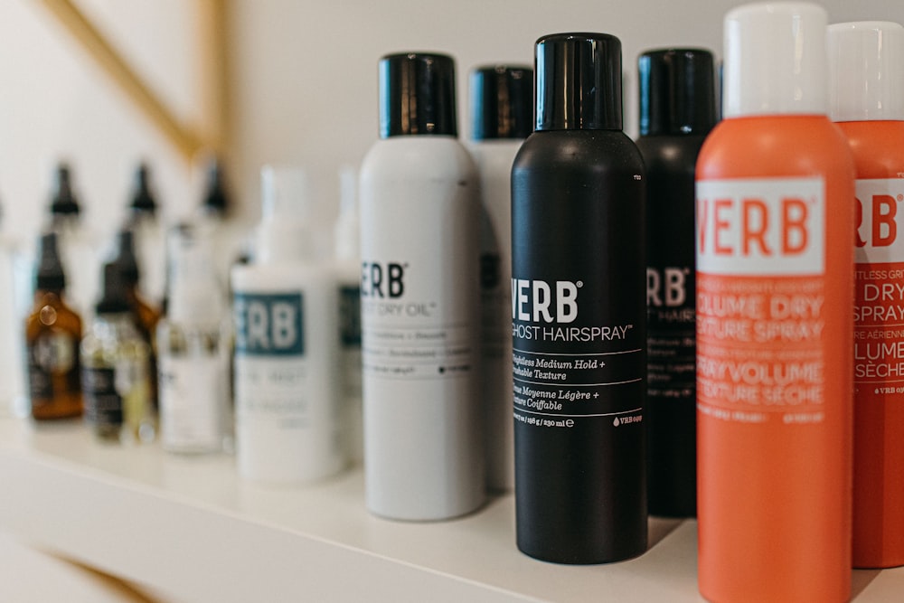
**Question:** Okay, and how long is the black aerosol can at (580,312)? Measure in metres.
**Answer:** 0.221 m.

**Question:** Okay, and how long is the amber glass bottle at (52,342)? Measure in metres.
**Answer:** 0.112 m.

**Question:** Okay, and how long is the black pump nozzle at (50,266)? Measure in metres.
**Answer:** 0.036 m.

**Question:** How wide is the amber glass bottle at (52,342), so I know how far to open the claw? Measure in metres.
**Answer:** 0.032 m.

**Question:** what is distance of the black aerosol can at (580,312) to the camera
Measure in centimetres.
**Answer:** 59.8 cm.

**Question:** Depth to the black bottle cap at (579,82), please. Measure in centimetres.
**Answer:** 60.2 cm.

